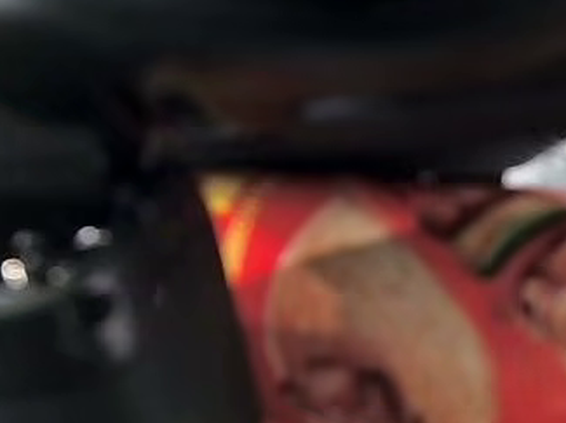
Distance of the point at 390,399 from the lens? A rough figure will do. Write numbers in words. seventy-four millimetres
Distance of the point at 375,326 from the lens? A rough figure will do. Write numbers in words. seventy-six millimetres
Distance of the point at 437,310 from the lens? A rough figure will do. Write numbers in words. seventy-four millimetres
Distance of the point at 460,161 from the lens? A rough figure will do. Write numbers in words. seventy-seven millimetres
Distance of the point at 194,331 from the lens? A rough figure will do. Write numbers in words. sixty-nine millimetres
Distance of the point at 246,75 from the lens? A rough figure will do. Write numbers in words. fifty-five millimetres
